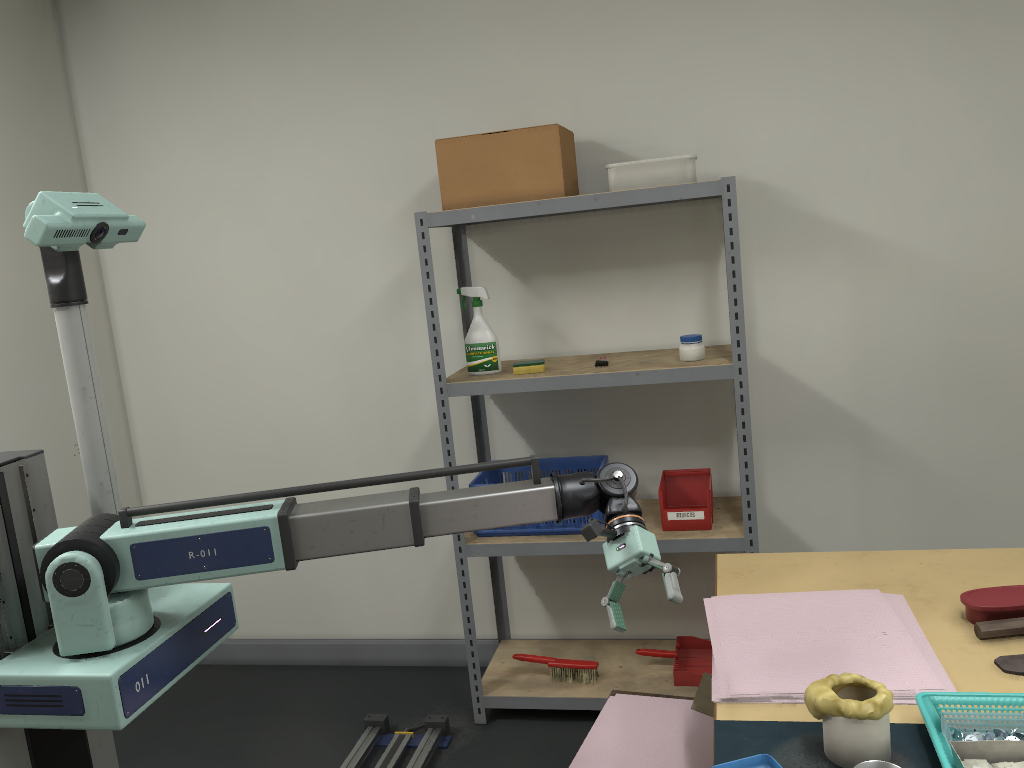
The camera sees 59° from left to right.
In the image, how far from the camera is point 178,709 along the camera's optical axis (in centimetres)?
319.0

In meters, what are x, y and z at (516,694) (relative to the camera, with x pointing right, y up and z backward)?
(0.014, -0.968, -2.845)

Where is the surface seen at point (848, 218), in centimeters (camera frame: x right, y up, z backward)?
(101.3, 49.8, -274.8)

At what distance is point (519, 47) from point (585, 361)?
3.310 ft

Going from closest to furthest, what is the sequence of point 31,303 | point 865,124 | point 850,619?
point 850,619 < point 865,124 < point 31,303

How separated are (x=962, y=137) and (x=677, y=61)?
33.64 inches

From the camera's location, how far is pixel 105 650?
1388 mm

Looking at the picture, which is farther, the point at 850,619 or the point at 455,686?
the point at 455,686

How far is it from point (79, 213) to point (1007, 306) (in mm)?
2484

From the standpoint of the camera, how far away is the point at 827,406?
286.0 cm

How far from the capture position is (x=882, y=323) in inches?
109.48

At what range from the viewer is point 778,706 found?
4.626ft

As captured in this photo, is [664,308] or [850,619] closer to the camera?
[850,619]

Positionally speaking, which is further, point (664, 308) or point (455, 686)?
point (455, 686)

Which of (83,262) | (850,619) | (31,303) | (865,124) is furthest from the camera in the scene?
(83,262)

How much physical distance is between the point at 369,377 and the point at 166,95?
119.9cm

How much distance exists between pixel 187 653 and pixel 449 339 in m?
1.721

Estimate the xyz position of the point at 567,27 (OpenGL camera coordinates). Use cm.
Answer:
(17.2, 110.4, -282.6)

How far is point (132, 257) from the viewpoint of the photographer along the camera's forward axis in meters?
3.297

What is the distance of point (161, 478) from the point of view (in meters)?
3.438

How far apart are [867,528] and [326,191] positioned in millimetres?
2089

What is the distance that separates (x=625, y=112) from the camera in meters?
2.834

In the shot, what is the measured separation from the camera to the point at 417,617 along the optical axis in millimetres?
3308
